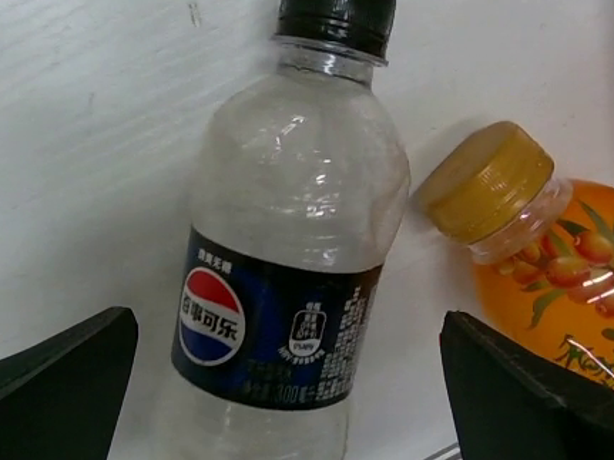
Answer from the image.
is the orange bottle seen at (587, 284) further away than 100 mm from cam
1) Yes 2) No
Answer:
1) Yes
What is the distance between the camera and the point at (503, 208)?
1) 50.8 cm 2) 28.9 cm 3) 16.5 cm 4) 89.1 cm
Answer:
3) 16.5 cm
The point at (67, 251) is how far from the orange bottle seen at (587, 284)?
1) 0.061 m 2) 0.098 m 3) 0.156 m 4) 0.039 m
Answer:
3) 0.156 m
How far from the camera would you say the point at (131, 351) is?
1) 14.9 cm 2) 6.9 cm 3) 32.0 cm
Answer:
1) 14.9 cm
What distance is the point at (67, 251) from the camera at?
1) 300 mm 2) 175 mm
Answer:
2) 175 mm
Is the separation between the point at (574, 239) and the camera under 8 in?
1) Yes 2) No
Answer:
1) Yes
